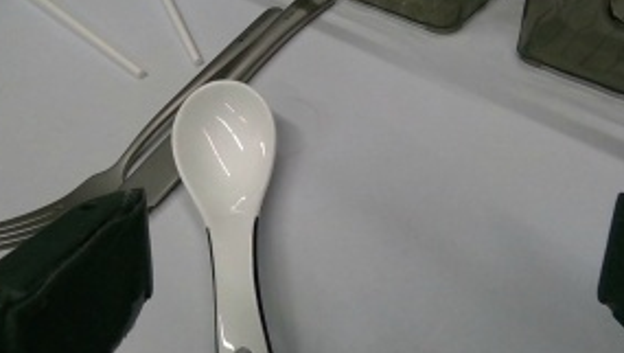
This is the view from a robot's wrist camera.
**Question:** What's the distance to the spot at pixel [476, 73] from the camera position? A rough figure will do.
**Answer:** Roughly 212 millimetres.

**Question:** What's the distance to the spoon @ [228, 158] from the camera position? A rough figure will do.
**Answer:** Roughly 189 millimetres.

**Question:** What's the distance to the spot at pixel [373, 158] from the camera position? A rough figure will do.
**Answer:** Roughly 191 millimetres.

